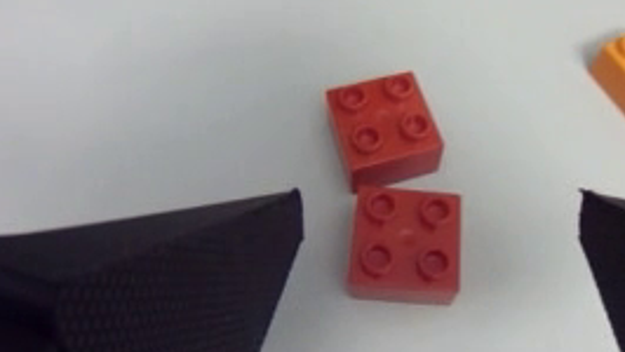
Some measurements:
Say the depth of the spot at (316, 179). Measure in meters. Tell me briefly.
The spot at (316, 179) sits 0.186 m from the camera.
How far away from the viewer does the spot at (426, 64) sit, in meters? Tell me briefly.
Seen from the camera, the spot at (426, 64) lies at a depth of 0.204 m.
From where the camera sits, does the spot at (522, 235) lie nearer than the spot at (1, 158)? True or false?
True.
How much distance separates the camera from the spot at (283, 170), in meters? Tell me briefly.
The camera is separated from the spot at (283, 170) by 0.188 m.
In this picture, how far from the camera is the spot at (210, 141), in meters? Tell me briefly.
Measured from the camera, the spot at (210, 141) is 0.195 m away.
How far does the spot at (478, 102) lie from the point of view of this shot, in meters? Tell me briefly.
From the lens, the spot at (478, 102) is about 0.195 m away.
Can you estimate how far the spot at (210, 141) is from the spot at (283, 170), in meters? Tell me briefly.
Measured point to point, the spot at (283, 170) and the spot at (210, 141) are 0.030 m apart.
